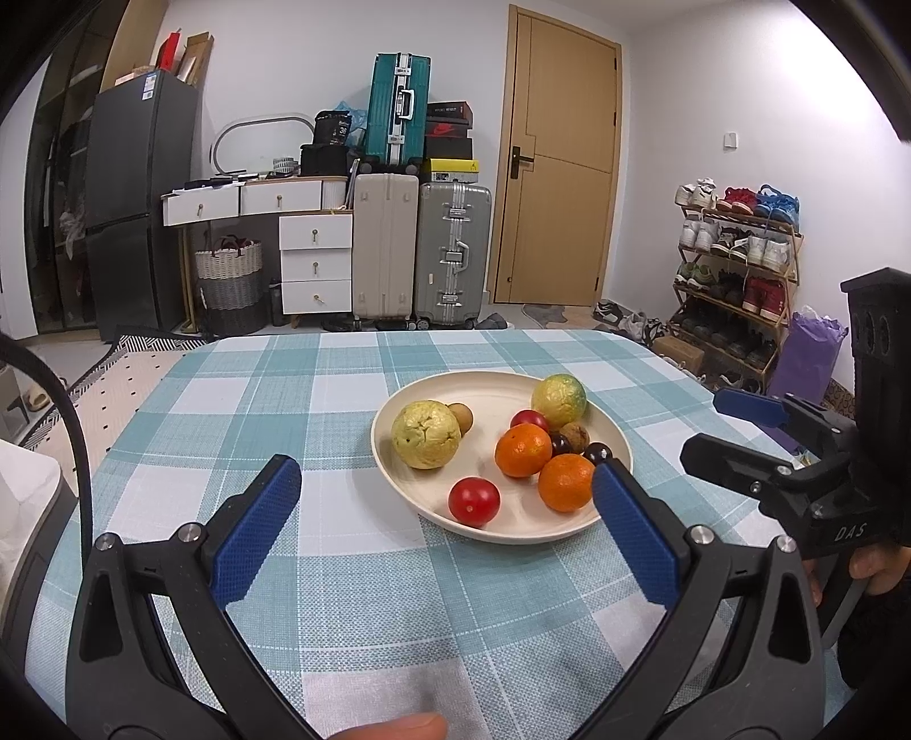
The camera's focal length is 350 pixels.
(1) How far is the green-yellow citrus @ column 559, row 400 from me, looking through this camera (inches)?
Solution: 12.7 inches.
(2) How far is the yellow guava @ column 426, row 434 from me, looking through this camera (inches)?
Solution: 10.3 inches.
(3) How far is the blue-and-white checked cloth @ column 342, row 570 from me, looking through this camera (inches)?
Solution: 7.6 inches.
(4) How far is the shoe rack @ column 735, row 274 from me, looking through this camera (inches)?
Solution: 56.9 inches.
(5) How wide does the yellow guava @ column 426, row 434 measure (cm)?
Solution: 5.6 centimeters.
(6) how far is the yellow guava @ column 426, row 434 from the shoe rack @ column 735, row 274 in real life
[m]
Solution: 2.105 meters.
